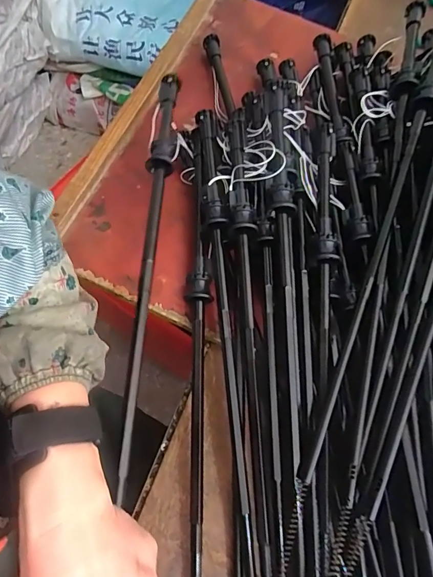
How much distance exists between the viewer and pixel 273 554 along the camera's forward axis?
31.6 centimetres

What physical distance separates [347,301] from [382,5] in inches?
24.37

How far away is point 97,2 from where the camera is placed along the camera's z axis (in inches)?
45.90

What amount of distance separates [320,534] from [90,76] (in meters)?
1.414

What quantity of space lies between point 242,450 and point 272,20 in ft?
1.979

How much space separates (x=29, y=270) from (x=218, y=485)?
0.852 ft

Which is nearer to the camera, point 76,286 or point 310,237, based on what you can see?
point 76,286

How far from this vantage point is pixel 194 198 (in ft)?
1.488

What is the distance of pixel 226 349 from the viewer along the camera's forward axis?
1.213 feet

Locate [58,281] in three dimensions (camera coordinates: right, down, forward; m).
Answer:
(-0.110, -0.005, 0.255)

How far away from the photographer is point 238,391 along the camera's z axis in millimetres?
373

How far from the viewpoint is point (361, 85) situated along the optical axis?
50.6cm

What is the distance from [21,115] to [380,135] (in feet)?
3.827

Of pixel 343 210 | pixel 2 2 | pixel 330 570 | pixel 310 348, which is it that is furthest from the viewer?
pixel 2 2

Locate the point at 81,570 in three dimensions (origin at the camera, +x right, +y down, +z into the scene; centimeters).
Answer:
(-7.3, 15.2, 19.8)

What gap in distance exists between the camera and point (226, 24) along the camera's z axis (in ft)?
1.944

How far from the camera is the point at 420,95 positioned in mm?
467

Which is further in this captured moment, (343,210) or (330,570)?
(343,210)

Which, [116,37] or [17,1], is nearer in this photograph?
[17,1]

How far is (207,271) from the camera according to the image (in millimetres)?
394

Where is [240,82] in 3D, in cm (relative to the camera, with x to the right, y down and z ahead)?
(3.0, -30.5, 60.4)

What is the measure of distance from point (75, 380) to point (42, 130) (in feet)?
4.685

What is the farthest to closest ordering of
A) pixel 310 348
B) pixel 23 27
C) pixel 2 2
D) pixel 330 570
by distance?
pixel 23 27, pixel 2 2, pixel 310 348, pixel 330 570
